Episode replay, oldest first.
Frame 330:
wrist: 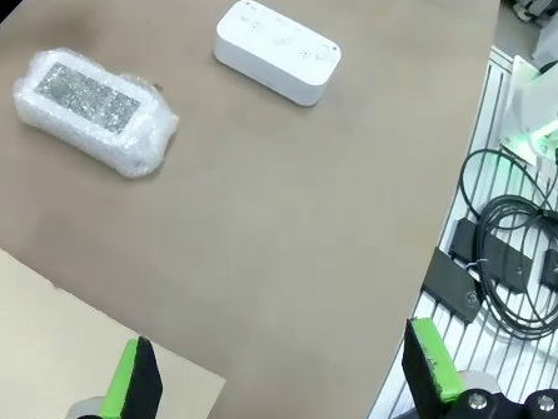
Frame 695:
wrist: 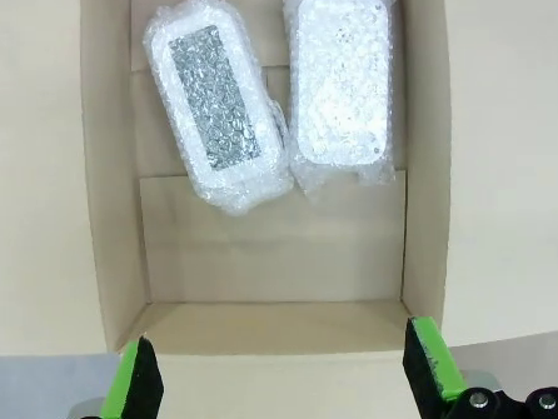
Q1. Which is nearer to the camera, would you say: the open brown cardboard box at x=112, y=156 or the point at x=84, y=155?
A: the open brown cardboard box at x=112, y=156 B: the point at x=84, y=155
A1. B: the point at x=84, y=155

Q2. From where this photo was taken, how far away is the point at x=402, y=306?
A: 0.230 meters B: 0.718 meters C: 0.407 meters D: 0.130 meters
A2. C: 0.407 meters

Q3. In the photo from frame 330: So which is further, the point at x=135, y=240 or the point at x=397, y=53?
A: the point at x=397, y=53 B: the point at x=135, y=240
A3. A: the point at x=397, y=53

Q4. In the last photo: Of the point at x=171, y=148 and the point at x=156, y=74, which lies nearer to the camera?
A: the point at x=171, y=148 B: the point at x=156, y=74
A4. B: the point at x=156, y=74

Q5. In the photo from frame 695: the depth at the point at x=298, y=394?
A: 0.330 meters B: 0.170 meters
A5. A: 0.330 meters

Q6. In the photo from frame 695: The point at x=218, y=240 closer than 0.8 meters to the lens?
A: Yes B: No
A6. A: Yes

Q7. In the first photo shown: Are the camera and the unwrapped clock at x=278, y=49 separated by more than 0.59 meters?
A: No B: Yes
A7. A: No

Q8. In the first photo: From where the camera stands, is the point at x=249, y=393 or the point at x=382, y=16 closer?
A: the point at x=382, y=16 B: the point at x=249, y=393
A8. B: the point at x=249, y=393

